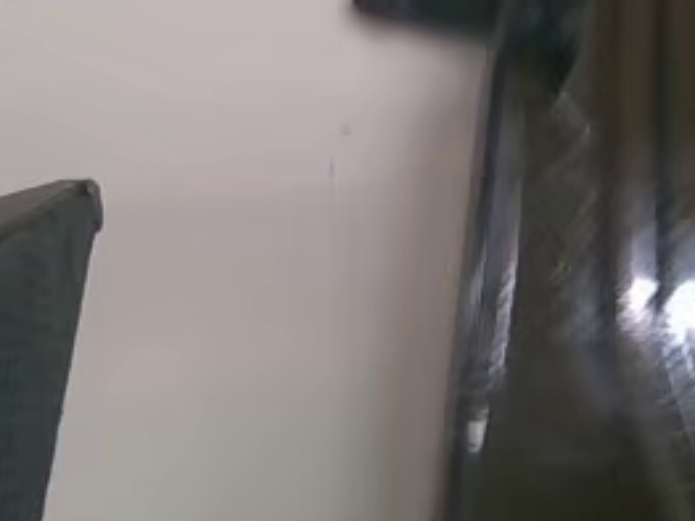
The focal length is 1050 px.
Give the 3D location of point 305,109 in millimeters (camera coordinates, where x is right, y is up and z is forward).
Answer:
(-5, 19, 133)

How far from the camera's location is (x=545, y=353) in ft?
0.41

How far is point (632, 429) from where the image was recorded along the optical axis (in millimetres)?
121

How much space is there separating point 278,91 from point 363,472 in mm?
49

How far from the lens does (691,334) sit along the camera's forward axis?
4.97 inches

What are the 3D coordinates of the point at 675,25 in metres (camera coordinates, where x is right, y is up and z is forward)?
(0.046, 0.033, 0.142)

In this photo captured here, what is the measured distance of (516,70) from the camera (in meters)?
0.13

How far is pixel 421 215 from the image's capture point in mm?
129

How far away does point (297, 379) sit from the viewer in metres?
0.12

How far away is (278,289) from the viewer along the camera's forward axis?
123 millimetres

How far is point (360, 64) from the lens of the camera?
136mm

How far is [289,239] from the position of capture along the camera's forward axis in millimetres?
126

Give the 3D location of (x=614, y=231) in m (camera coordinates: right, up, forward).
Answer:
(0.033, 0.004, 0.130)
